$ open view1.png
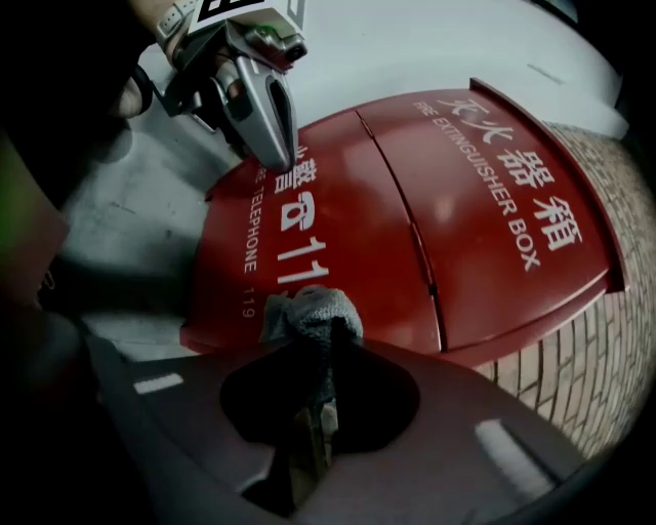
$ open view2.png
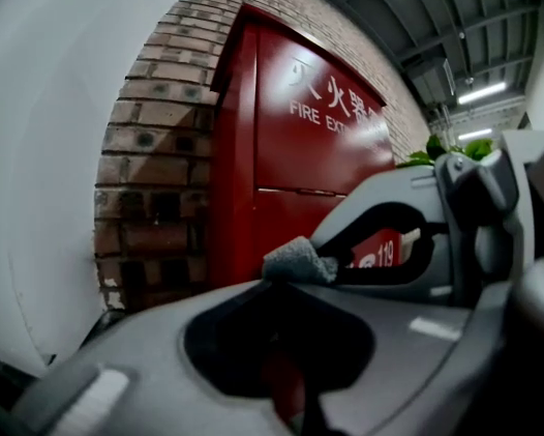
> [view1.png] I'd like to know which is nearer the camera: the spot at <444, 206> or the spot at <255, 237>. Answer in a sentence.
It looks like the spot at <444, 206> is nearer.
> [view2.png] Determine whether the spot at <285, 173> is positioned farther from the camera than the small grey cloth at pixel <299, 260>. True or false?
True.
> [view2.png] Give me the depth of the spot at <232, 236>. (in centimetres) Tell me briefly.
Looks like 11.0 centimetres.
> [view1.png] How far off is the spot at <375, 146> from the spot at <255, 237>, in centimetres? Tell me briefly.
Around 16.7 centimetres, point to point.
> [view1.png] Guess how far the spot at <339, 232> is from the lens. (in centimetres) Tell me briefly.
Around 12.9 centimetres.
